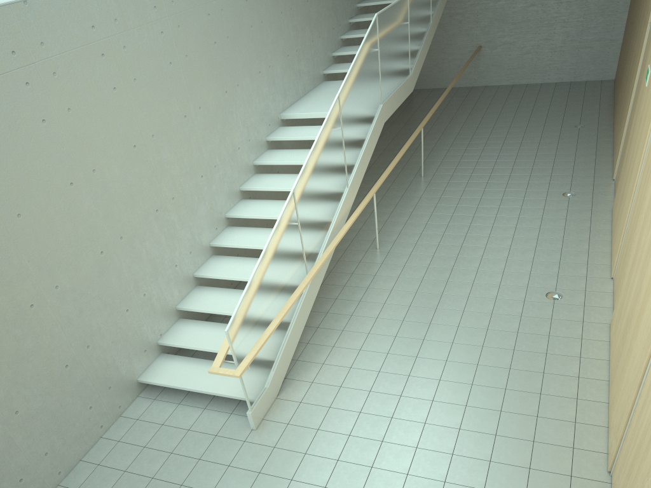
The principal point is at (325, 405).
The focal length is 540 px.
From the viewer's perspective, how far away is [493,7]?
1224 cm

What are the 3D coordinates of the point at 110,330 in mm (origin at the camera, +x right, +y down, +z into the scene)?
(-2168, -755, 5442)

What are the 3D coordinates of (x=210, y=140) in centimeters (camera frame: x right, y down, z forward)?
(-138, -318, 648)

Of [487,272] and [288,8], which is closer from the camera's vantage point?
[487,272]

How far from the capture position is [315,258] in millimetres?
6084

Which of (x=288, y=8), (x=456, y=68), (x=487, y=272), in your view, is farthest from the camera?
(x=456, y=68)

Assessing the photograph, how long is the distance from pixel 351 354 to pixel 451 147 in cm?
661

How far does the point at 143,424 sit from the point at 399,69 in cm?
626

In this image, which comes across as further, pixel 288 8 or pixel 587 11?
pixel 587 11

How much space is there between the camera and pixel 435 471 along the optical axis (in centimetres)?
466

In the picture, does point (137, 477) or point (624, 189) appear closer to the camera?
point (137, 477)

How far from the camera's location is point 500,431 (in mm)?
4901

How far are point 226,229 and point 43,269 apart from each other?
9.49 ft

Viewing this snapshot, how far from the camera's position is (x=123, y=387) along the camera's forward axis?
18.9ft

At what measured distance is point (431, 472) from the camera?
4656 mm

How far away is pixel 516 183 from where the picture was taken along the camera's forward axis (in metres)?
8.82

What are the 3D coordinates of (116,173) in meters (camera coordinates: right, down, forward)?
(-2.01, -2.24, 5.19)

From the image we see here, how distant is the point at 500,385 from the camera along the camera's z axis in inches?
211

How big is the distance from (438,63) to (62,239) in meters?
12.2

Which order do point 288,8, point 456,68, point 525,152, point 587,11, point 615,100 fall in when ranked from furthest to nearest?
point 456,68, point 587,11, point 615,100, point 525,152, point 288,8

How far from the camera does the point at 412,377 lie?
5.60 m

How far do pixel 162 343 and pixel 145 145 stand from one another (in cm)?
204

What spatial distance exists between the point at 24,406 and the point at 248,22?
5.55m
